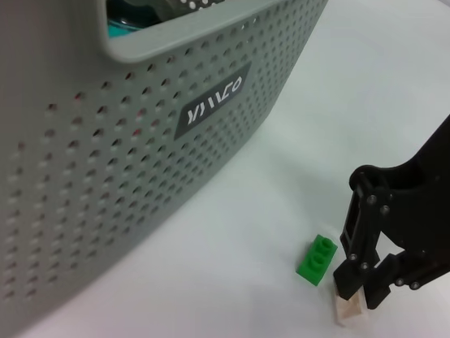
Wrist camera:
> the green block at (317, 258), width
Give it in mm.
16mm.
> camera to the pale block at (349, 310) distance pls
Give it in mm.
294mm.
> Let me check the distance from the green block at (317, 258) to the pale block at (349, 310). Give it in mm.
35mm.
> Guess how far the green block at (317, 258) is from the lens. Give it in mm.
307mm.
